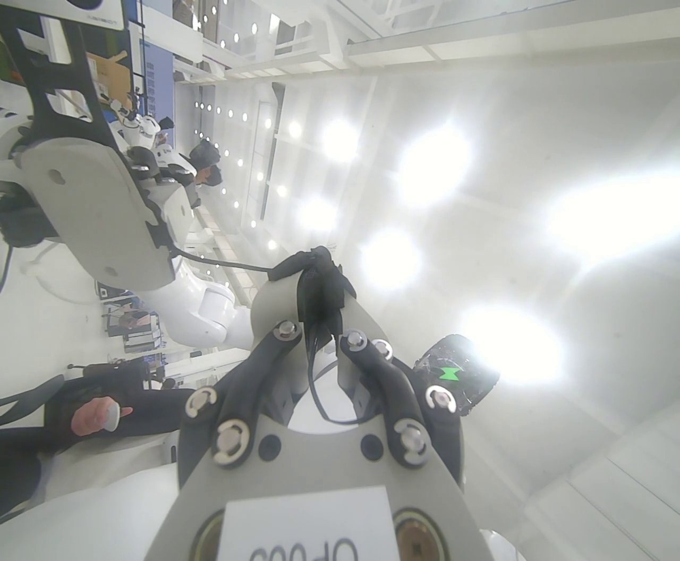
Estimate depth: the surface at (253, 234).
6.31 meters
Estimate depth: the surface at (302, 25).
4.62 meters
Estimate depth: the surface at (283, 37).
4.83 meters
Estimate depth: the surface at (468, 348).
0.60 meters
